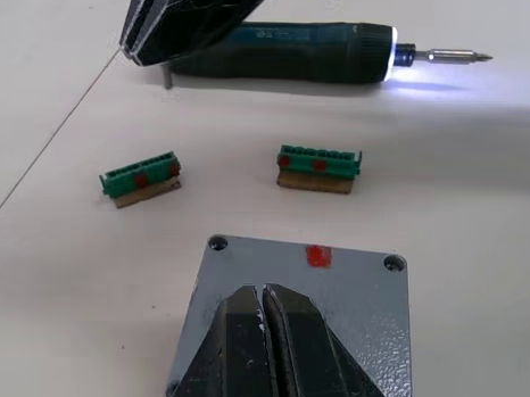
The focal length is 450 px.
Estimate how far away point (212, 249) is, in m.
0.16
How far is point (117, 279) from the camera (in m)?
0.22
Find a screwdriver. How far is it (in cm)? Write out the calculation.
Pixel: (315, 52)
Edges: (327, 23), (328, 82)
Apparent span = √((328 - 327)² + (82 - 23)²) = 59 px
Actual span ≈ 3.6 cm
Depth = focal length · actual span / apparent span = 450 · 3.6 / 59 = 27.5 cm
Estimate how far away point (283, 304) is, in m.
0.08
